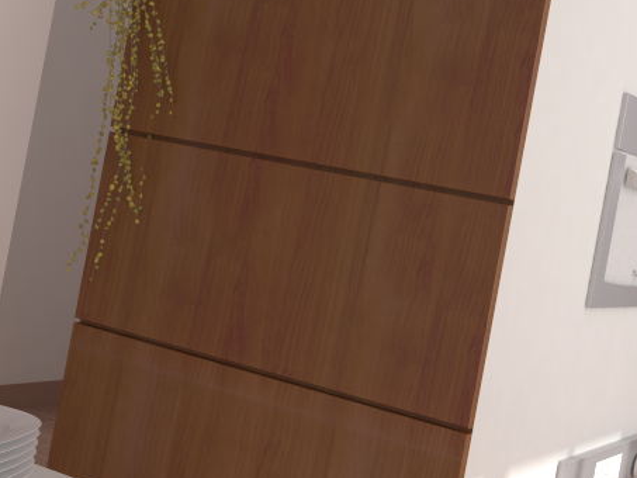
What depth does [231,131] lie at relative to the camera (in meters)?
2.43

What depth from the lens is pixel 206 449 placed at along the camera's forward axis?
7.97 ft

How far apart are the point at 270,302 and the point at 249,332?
7 cm

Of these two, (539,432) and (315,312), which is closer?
(315,312)

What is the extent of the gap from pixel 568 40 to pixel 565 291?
20.6 inches

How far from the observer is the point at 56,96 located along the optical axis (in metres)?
5.09

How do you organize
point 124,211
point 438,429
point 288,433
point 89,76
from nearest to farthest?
1. point 438,429
2. point 288,433
3. point 124,211
4. point 89,76

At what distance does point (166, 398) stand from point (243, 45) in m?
0.71

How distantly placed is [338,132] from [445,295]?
371 mm

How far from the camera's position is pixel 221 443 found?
241 centimetres

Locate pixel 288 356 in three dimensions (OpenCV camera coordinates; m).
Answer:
(-0.05, 0.22, 2.34)

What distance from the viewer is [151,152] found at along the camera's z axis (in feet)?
8.30

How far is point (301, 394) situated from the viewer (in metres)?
2.33

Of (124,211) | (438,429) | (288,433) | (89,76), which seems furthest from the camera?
(89,76)

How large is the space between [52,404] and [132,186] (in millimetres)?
3070

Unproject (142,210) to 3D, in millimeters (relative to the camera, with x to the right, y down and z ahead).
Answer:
(-353, -59, 2534)

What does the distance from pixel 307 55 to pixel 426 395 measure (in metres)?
0.67

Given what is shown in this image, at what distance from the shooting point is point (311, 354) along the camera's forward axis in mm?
2320

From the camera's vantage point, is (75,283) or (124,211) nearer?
(124,211)

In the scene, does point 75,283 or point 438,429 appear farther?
point 75,283

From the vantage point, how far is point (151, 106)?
253cm

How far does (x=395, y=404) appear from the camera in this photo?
223 centimetres

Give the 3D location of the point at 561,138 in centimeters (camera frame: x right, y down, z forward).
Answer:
(45, -19, 229)
